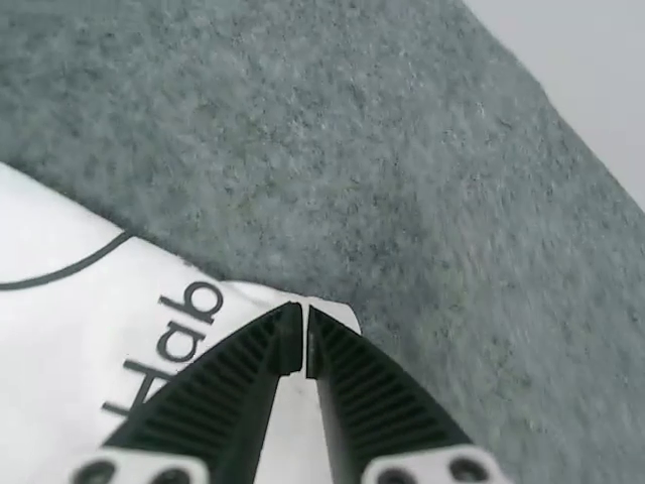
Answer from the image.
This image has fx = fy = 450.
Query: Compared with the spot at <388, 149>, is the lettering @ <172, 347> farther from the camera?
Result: No.
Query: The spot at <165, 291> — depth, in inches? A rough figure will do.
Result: Around 6 inches.
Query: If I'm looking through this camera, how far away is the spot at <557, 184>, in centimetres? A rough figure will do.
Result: Around 27 centimetres.
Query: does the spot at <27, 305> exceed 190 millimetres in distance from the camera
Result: No.
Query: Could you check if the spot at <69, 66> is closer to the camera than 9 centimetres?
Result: No.
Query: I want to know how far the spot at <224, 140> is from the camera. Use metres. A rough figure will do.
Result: Around 0.18 metres.
